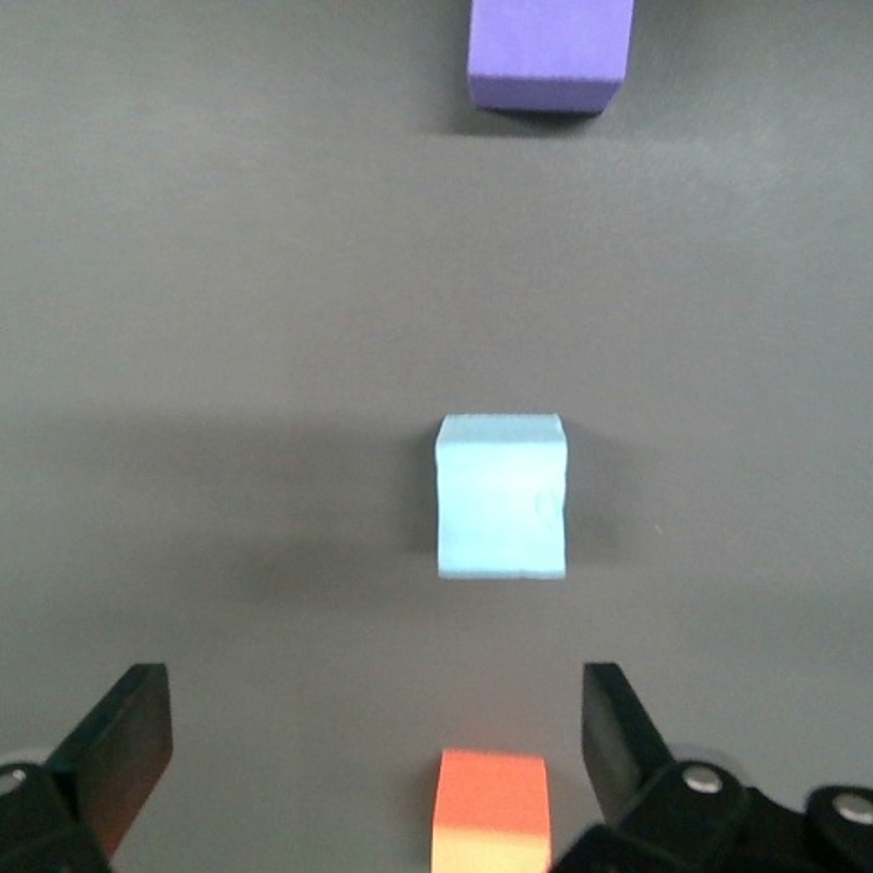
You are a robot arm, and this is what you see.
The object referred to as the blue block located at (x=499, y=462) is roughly 8.1 cm long.
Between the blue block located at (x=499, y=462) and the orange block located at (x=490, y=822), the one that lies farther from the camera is the orange block.
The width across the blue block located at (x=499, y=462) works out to 5.6 cm.
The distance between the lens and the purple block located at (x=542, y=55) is 27.6 cm.
